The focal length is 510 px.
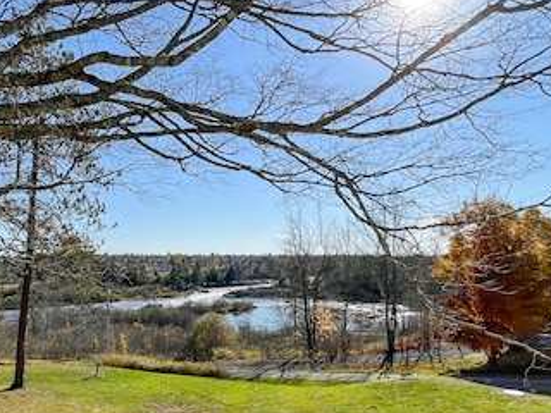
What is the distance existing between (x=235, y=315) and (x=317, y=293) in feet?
47.2

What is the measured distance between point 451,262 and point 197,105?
2.58m

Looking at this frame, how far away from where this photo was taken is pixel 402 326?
3476 cm

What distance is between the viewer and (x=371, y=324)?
113ft

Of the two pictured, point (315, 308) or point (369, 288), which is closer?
point (369, 288)

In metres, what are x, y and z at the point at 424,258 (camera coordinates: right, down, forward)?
(1.08, 0.41, 3.93)

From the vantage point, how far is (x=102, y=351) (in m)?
33.1

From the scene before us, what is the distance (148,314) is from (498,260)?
40487 millimetres

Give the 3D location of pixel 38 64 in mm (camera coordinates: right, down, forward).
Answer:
(-1925, -1134, 4101)

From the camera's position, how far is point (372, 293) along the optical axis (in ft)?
81.2

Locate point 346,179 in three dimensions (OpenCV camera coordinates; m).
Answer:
(0.52, -0.18, 4.02)

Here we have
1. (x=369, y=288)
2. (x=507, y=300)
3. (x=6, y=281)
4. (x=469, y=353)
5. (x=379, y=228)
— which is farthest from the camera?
(x=469, y=353)

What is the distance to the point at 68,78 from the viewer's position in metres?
3.82

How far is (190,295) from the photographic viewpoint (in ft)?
161

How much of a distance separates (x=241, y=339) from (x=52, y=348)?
43.3ft

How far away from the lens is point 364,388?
17700 millimetres

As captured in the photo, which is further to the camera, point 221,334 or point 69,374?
point 221,334

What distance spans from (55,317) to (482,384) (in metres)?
33.4

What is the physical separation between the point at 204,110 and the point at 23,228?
2730 mm

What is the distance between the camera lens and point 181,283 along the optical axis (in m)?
37.4

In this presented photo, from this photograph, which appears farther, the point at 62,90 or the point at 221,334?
the point at 221,334

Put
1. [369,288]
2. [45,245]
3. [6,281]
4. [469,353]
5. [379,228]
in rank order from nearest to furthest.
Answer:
[379,228], [45,245], [6,281], [369,288], [469,353]

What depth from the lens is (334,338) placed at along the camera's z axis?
3222 centimetres
